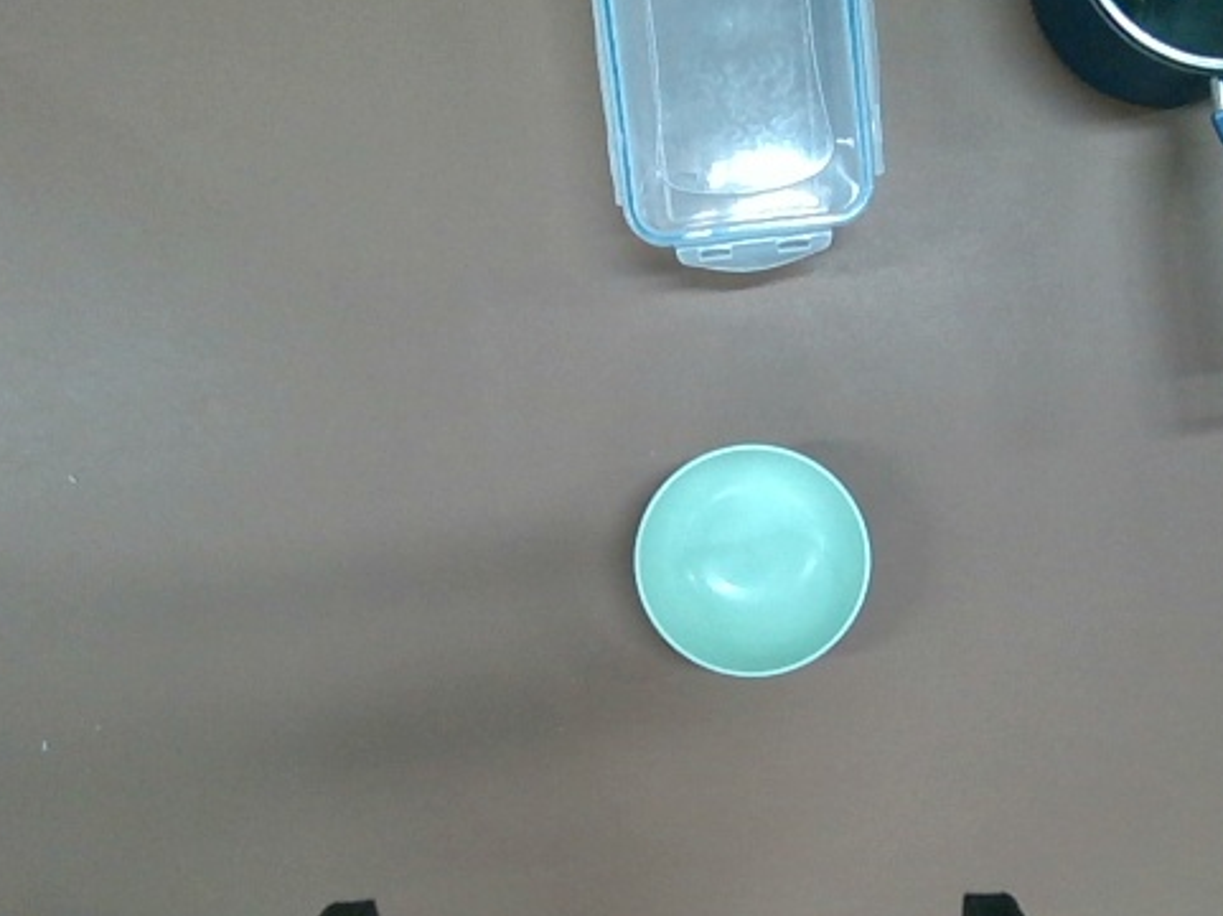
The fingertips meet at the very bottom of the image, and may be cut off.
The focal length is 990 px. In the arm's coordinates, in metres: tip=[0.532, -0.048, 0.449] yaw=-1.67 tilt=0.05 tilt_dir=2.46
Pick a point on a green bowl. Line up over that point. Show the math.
Green bowl: pixel (751, 540)
Going straight down, the gripper lands at: (735, 537)
Gap right in the image ≈ 0.010 m
Gap up in the image ≈ -0.002 m
Image right, in the arm's axes = (cos(yaw), sin(yaw)) = (cos(-1.67), sin(-1.67)) = (-0.099, -0.995)
Image up, in the arm's axes = (-sin(yaw), cos(yaw)) = (0.995, -0.099)
Move = gap right * image right + gap up * image up = 0.010 * (-0.099, -0.995) + (-0.002) * (0.995, -0.099) = (-0.003, -0.010) m
Target = tip + move = (0.532, -0.048) + (-0.003, -0.010) = (0.529, -0.058) m
Length of the move = sqrt((-0.003)^2 + (-0.010)^2) = 0.010 m
Already lined up (within 0.02 m)? 0.010 < 0.02, so yes
